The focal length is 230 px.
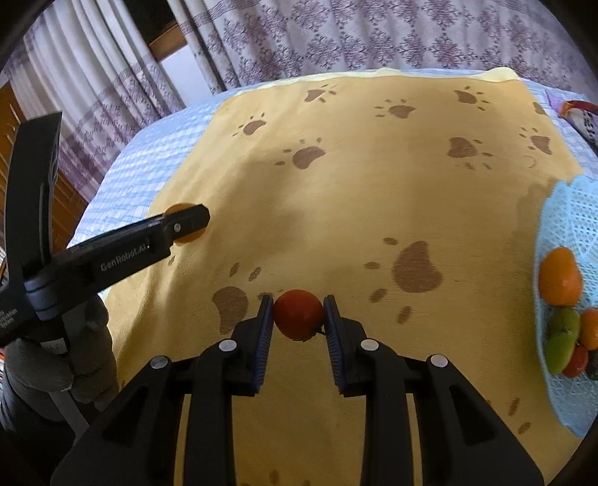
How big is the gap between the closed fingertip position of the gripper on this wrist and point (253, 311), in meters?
0.072

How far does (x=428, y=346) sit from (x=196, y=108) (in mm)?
731

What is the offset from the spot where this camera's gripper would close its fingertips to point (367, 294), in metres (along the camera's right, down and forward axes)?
(0.052, 0.000, 0.036)

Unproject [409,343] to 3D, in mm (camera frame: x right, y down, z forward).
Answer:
(78, 67, 134)

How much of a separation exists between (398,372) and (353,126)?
0.971 feet

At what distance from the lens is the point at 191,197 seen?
0.289m

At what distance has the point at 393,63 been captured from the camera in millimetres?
525

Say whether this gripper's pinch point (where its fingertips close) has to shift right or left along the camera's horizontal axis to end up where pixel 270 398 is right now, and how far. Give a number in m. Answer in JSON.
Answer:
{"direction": "left", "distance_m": 0.021}

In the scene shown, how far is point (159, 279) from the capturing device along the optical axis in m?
0.235

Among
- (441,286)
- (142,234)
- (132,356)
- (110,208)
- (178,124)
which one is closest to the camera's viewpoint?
(142,234)

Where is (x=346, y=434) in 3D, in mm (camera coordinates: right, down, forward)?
(33, 126, 112)

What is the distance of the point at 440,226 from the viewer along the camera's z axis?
0.548 feet

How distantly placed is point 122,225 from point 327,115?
40.6 cm

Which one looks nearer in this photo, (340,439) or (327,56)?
(340,439)

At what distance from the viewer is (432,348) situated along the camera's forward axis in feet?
0.410

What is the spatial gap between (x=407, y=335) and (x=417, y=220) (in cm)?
9.8

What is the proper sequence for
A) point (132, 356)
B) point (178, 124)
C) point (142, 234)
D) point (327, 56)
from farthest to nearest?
1. point (327, 56)
2. point (178, 124)
3. point (132, 356)
4. point (142, 234)

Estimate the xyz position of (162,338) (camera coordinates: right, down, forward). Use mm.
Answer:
(-138, 95, 193)

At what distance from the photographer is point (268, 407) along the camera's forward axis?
0.139 metres

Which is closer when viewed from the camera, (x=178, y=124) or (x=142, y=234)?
(x=142, y=234)

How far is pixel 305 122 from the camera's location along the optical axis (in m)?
0.313

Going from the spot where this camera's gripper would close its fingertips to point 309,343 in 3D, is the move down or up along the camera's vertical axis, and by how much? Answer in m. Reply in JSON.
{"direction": "down", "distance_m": 0.036}

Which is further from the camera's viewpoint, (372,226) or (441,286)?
(372,226)

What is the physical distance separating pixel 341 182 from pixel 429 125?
0.156 m

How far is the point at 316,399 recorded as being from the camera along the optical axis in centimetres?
13.4

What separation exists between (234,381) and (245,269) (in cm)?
15.2

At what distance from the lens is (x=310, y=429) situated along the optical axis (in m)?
0.121
